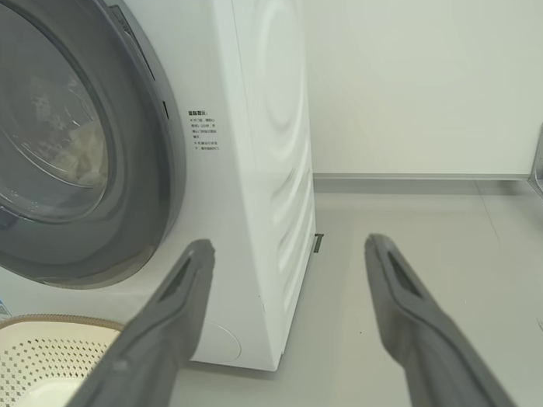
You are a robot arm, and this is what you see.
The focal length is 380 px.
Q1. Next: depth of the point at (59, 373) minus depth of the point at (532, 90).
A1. -21 centimeters

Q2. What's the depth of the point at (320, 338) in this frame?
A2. 71 centimeters

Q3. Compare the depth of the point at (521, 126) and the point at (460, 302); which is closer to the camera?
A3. The point at (460, 302)

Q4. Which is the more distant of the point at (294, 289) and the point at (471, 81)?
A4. The point at (471, 81)

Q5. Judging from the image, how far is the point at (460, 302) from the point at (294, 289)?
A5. 33 centimeters

